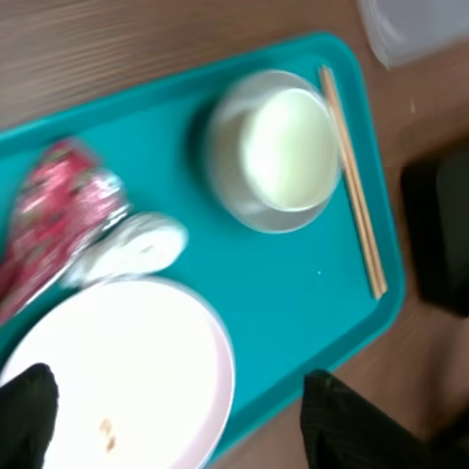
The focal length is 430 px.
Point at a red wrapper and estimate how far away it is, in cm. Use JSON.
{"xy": [44, 228], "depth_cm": 27.1}
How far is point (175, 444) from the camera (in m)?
0.34
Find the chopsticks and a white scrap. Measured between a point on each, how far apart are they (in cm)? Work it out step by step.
Chopsticks: at (352, 183), depth ≈ 41.8 cm
White scrap: at (134, 248), depth ≈ 28.3 cm
Gap in the image plane ≈ 20.9 cm
Depth gap = 41.8 - 28.3 = 13.5 cm
Total distance = √(gap in the image plane² + depth gap²) = √(20.9² + 13.5²) = 24.9 cm
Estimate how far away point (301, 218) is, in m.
0.32
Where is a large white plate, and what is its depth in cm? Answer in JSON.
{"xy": [128, 365], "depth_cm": 32.1}
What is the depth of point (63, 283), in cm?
29.2
